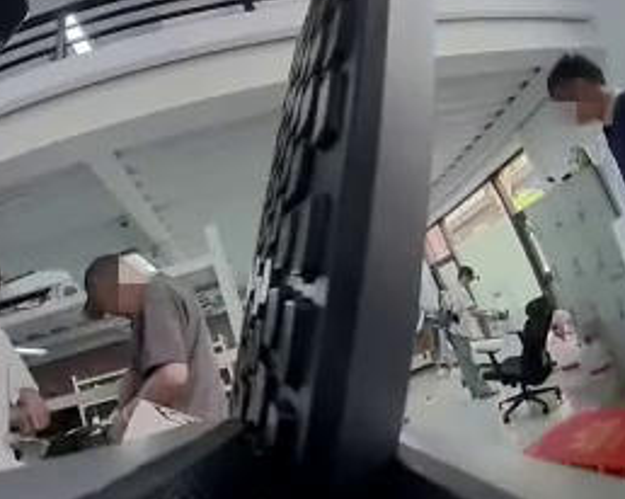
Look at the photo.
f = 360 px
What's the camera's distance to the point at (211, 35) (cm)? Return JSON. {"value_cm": 177.9}
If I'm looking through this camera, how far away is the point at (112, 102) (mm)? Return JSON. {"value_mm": 1687}
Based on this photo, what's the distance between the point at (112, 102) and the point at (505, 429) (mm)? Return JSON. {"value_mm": 3857}
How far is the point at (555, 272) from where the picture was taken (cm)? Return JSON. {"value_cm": 321.7}
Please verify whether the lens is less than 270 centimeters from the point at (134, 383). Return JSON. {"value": true}
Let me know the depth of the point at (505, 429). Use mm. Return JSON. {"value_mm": 2896}
